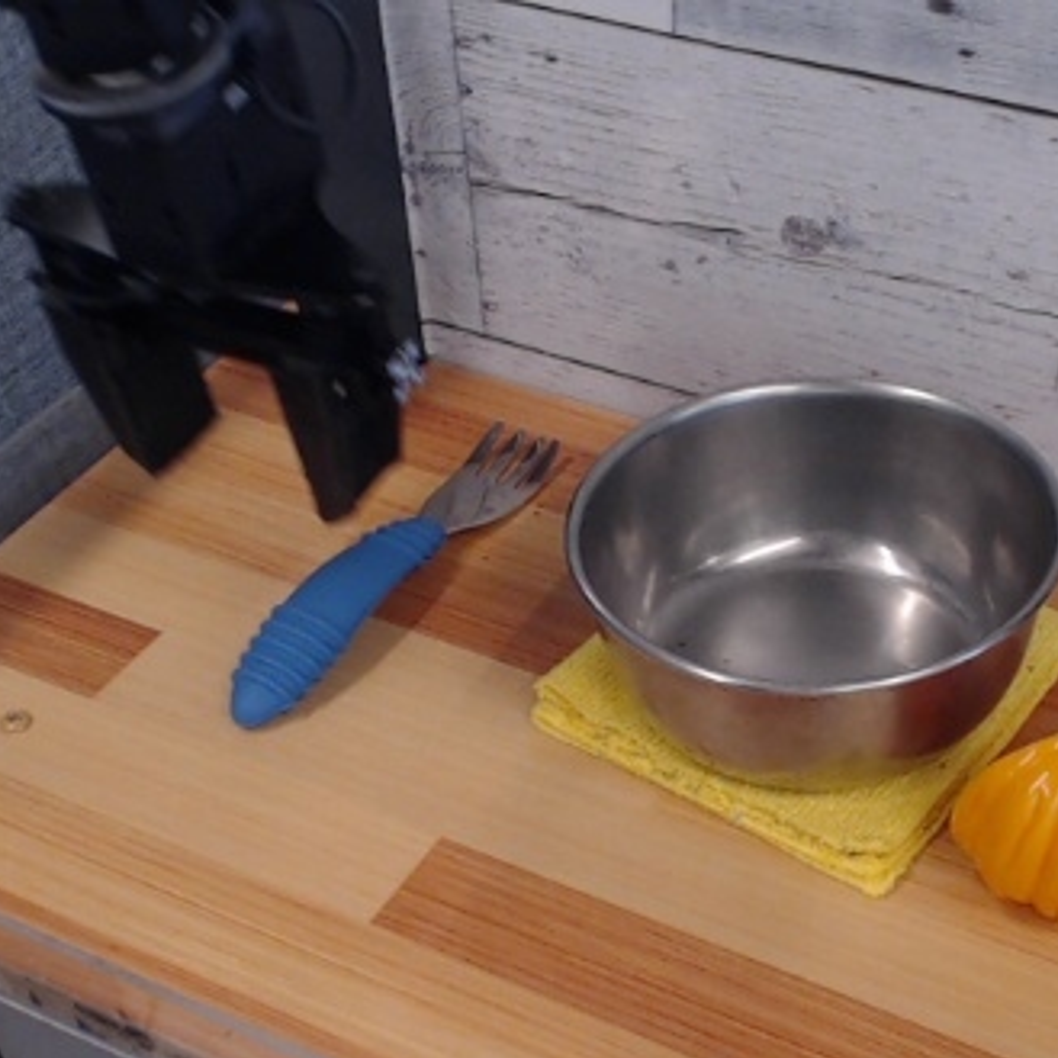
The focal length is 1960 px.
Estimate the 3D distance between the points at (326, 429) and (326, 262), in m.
0.036
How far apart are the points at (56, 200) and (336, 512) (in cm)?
9.4
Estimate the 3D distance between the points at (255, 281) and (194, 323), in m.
0.032
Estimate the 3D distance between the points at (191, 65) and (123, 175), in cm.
3.0
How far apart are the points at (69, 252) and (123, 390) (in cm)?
3.3
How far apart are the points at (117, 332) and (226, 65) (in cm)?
8.3
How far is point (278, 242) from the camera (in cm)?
42.9
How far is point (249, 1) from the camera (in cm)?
41.0
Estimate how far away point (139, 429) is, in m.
0.475
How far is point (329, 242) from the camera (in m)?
0.427
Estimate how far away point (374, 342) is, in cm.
42.5
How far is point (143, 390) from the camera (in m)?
0.472
